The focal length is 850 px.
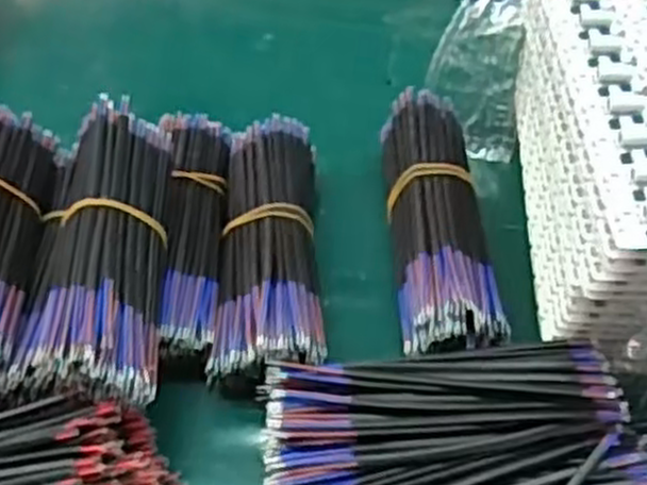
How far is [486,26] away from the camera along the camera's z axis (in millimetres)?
473

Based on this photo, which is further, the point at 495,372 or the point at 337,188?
the point at 337,188

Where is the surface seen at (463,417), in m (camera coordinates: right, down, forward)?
(0.057, 0.072, 0.349)

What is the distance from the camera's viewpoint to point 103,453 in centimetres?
33.8

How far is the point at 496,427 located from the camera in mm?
346

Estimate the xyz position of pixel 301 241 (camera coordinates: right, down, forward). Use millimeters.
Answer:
(-11, 0, 420)

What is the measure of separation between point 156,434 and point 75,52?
321 mm

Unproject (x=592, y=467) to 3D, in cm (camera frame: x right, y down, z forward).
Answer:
(10.7, 8.9, 33.9)

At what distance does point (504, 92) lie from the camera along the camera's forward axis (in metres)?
0.478

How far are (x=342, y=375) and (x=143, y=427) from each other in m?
0.091

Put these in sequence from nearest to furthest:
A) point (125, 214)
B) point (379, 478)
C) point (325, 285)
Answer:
point (379, 478)
point (125, 214)
point (325, 285)

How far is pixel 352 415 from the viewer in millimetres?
354

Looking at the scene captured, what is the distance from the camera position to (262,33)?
1.898 ft

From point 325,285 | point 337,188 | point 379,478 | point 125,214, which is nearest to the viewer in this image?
point 379,478

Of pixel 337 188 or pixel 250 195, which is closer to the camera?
pixel 250 195

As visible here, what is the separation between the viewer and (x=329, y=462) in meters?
0.342

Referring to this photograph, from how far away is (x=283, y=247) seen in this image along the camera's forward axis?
40.8 cm

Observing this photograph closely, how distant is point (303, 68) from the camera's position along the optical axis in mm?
556

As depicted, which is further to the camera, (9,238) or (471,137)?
(471,137)

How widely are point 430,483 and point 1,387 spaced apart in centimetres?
19.1

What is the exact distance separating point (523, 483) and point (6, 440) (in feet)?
0.692

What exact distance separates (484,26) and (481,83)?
3.1 cm

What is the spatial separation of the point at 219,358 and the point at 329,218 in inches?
4.62
